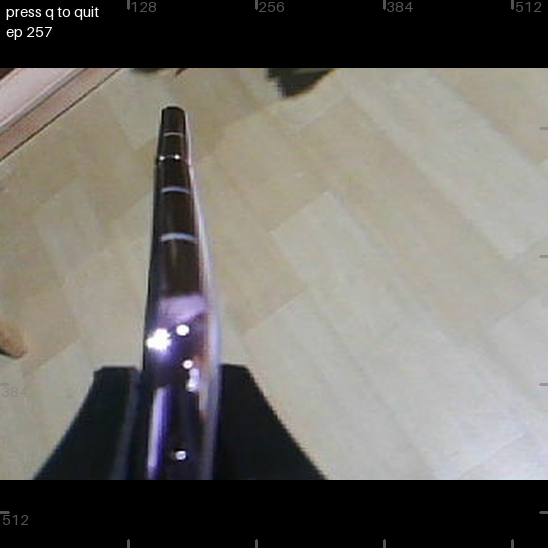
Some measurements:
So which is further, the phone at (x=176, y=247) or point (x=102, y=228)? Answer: Point (x=102, y=228)
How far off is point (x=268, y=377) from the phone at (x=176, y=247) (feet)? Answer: Approximately 3.9 ft
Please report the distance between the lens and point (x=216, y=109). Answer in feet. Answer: Approximately 5.3 ft
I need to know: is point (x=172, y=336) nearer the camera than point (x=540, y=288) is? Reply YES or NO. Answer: YES
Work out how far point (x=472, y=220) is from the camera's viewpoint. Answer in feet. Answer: Approximately 4.2 ft
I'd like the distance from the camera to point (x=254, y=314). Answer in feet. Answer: Approximately 4.5 ft
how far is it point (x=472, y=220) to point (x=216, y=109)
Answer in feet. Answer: Approximately 1.9 ft
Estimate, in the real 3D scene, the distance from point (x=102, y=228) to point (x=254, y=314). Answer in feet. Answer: Approximately 1.3 ft
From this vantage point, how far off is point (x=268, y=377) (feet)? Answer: Approximately 4.3 ft
